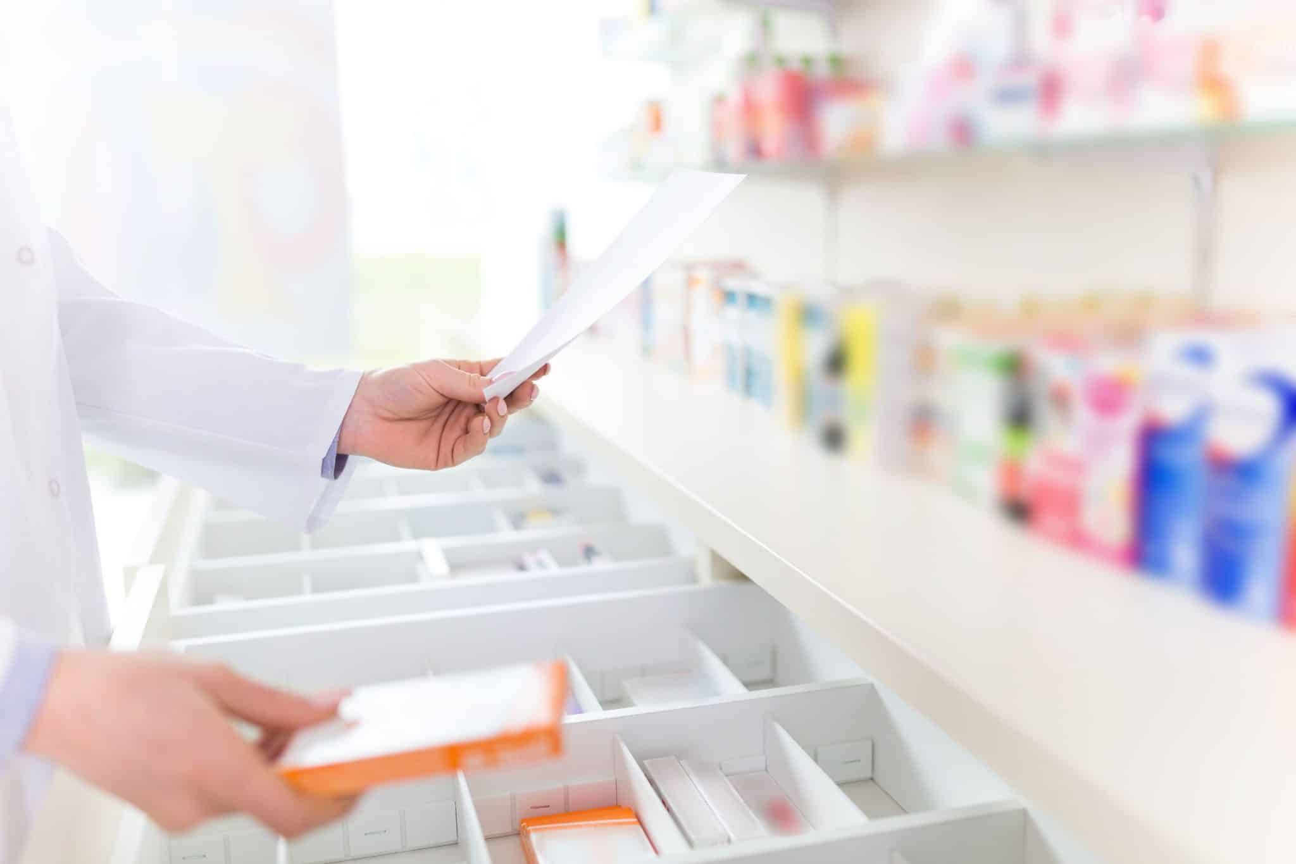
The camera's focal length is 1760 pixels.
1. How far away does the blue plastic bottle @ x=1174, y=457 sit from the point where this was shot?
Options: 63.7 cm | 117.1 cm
117.1 cm
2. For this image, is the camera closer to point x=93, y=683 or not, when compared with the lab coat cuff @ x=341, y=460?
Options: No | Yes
Yes
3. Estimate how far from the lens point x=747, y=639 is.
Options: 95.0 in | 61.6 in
61.6 in
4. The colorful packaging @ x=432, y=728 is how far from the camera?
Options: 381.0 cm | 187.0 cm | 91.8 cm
91.8 cm
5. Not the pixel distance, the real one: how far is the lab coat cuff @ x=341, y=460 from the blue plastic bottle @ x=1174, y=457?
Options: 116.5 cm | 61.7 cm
61.7 cm
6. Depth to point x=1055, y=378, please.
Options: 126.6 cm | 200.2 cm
126.6 cm
